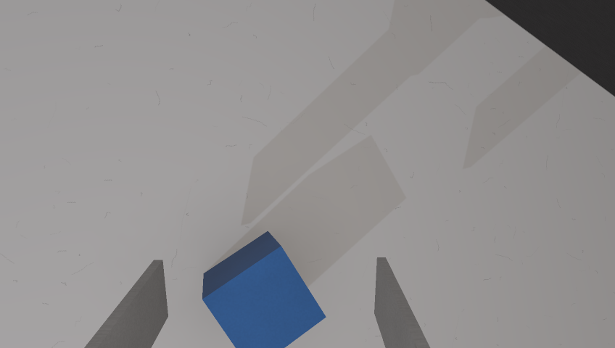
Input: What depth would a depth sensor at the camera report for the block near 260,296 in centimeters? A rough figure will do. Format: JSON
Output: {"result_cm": 14}
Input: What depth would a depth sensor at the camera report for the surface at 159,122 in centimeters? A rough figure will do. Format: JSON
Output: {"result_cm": 16}
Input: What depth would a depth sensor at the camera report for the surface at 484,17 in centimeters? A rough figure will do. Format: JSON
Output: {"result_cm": 20}
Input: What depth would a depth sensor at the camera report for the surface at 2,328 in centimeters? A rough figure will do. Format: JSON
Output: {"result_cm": 15}
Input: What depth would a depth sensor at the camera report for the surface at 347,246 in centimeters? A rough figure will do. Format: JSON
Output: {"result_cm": 19}
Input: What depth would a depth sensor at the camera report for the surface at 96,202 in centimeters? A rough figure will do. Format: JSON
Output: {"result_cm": 16}
